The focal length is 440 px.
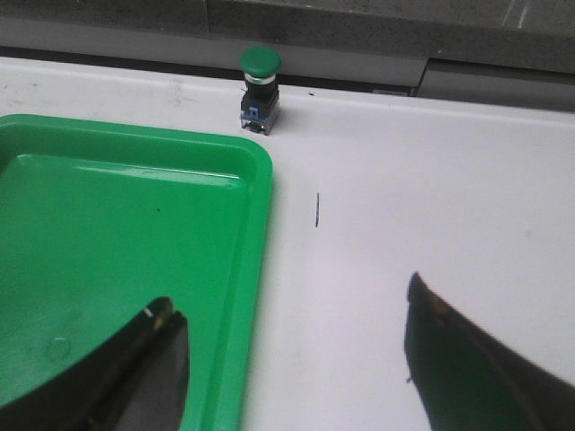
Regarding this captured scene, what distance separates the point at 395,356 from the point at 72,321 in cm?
23.3

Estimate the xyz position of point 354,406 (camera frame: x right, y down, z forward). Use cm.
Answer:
(4.6, 13.4, 29.7)

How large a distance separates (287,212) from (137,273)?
0.13m

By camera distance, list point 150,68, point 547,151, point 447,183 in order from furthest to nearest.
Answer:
point 150,68 > point 547,151 > point 447,183

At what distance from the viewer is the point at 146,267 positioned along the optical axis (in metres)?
0.35

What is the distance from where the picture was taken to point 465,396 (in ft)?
0.27

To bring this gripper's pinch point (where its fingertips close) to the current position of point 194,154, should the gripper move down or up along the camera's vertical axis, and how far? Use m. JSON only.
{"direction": "up", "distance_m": 0.077}

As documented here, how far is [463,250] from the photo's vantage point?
377 millimetres

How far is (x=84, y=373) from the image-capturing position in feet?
0.25

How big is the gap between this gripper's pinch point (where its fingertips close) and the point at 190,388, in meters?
0.21

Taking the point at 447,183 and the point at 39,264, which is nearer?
the point at 39,264

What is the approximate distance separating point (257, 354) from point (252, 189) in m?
0.13

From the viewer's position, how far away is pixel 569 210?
408 mm

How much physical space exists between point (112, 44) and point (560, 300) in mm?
489

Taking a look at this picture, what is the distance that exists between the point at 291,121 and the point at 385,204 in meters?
0.13

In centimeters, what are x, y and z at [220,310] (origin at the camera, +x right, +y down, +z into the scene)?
(-4.8, 7.8, 33.0)

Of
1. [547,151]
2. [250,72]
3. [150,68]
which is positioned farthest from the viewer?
[150,68]

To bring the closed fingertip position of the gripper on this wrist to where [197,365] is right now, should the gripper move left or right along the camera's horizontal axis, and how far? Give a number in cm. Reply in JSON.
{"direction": "left", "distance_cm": 6.3}

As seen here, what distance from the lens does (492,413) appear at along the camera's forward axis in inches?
2.74

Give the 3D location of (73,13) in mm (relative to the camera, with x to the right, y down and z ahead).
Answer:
(-210, -190, 443)

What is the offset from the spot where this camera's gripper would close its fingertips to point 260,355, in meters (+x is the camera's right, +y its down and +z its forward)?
(-0.020, 0.074, 0.196)

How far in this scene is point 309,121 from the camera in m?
0.46

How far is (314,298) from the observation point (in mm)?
341

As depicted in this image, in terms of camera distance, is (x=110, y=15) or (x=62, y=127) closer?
(x=62, y=127)

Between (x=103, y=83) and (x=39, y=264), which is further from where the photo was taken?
(x=103, y=83)

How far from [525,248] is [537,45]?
7.68 inches

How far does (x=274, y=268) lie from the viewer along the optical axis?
354mm
